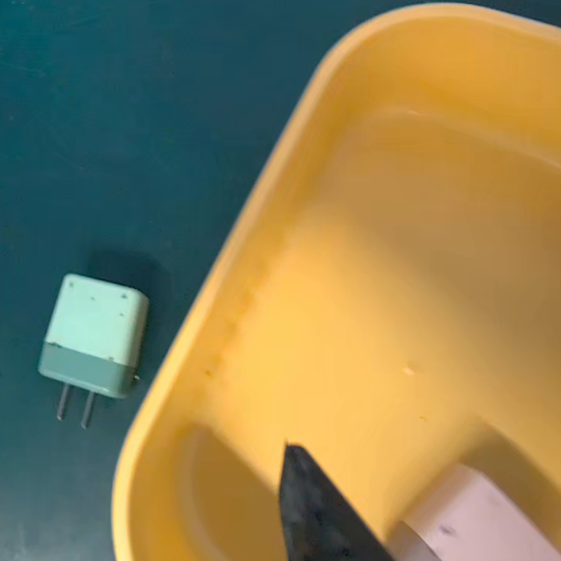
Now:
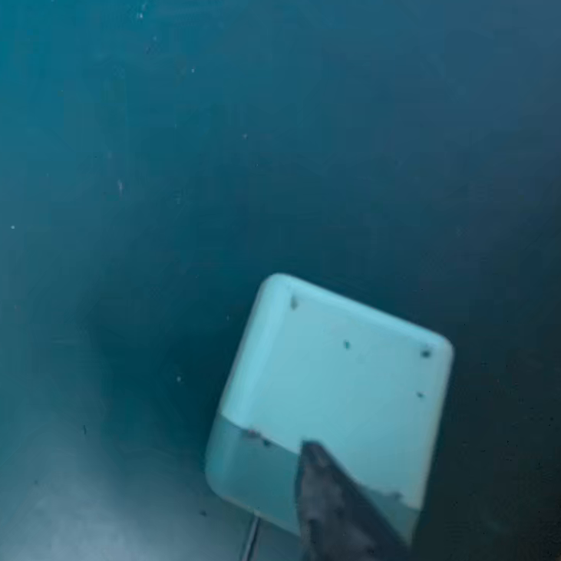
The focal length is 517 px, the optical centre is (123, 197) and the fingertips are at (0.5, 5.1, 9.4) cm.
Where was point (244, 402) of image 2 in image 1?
[52, 332]
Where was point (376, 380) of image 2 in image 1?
[104, 311]
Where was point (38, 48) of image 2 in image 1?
out of view
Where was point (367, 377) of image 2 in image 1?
[100, 311]
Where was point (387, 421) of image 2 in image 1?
[107, 328]
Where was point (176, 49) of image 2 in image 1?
[35, 173]
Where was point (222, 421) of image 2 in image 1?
[45, 343]
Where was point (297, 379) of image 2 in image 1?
[73, 318]
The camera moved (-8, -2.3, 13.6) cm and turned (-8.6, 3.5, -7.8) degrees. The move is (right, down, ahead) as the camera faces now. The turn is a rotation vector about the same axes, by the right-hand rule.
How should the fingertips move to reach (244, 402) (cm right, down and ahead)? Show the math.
In image 1: (52, 332)
Lens distortion: small
With the camera's turn undone = (52, 332) rotated by (8.6, -3.5, 7.8) degrees = (10, 240)
Disparity in x = 10 - 244 = -234 px
Pixels from centre = 10 - 123 = -113 px
Depth = (focal length * move right - pixels from centre * move ahead) / disparity = (517 * (-8) - (-113) * 13.6) / (-234) = (-4136 - (-1536.8)) / (-234) = -2599.2 / (-234) = 11.1 cm
Right of the camera ~ 2.6 cm
Down from the camera ~ 4.1 cm
Offset = (right, down, depth) - fingertips = (2.6, 4.1, 11.1) - (0.5, 5.1, 9.4) = (2.1, -1.0, 1.7) cm
Is that point where the fingertips would close? no
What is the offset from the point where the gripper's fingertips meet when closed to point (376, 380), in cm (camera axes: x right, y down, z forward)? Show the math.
In image 1: (104, 311)
Lens distortion: small
With the camera's turn undone = (104, 311) rotated by (8.6, -3.5, 7.8) degrees = (63, 227)
Disparity in x = 63 - 376 = -313 px
Pixels from centre = 63 - 123 = -60 px
Depth = (focal length * move right - pixels from centre * move ahead) / disparity = (517 * (-8) - (-60) * 13.6) / (-313) = (-4136 - (-816)) / (-313) = -3320 / (-313) = 10.6 cm
Right of the camera ~ 5.2 cm
Down from the camera ~ 3.5 cm
Offset = (right, down, depth) - fingertips = (5.2, 3.5, 10.6) - (0.5, 5.1, 9.4) = (4.7, -1.6, 1.2) cm
Is that point where the fingertips would close? no
